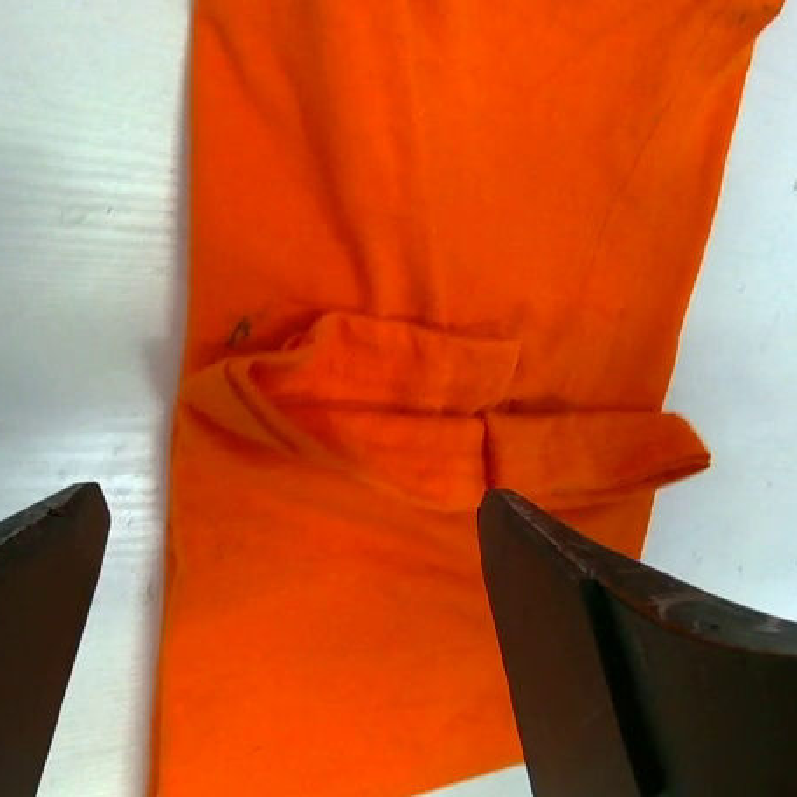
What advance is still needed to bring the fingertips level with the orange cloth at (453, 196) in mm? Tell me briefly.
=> Looks like 115 millimetres.
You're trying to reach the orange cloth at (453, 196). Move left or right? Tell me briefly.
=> Right, that's it.
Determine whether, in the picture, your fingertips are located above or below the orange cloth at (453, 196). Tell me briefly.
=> In the picture, the fingertips are below the orange cloth at (453, 196).
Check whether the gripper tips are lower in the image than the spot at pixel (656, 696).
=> No.
